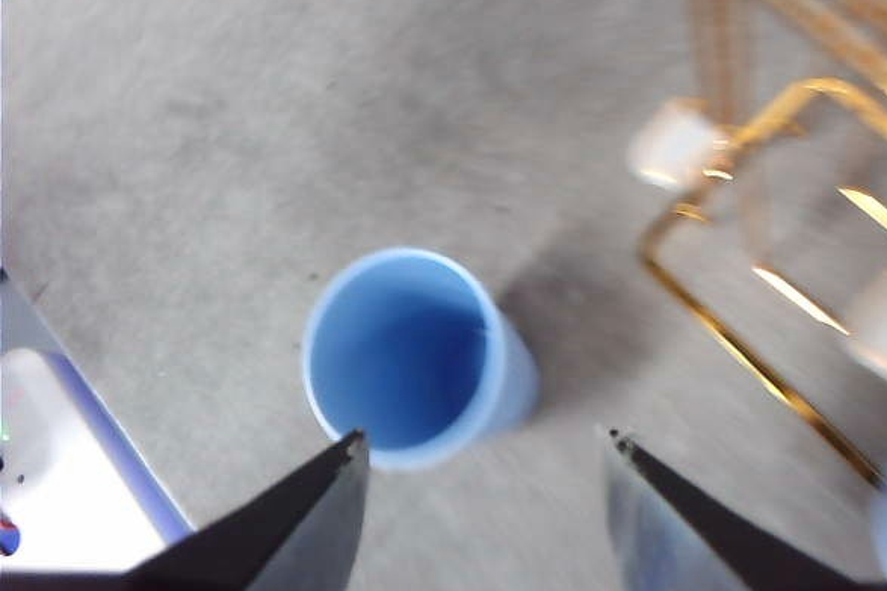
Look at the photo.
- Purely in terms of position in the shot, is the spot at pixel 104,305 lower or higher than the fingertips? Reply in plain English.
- In the shot, the spot at pixel 104,305 appears higher than the fingertips.
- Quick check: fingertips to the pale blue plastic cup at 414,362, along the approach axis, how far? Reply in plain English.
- Estimated 20.3 centimeters.
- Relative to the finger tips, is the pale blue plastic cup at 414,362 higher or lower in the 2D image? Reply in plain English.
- In the 2D image, the pale blue plastic cup at 414,362 appears higher than the finger tips.
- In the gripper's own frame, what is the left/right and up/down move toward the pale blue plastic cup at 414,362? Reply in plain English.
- It's 4.1 centimeters to the left and 7.2 centimeters down in the gripper's frame.
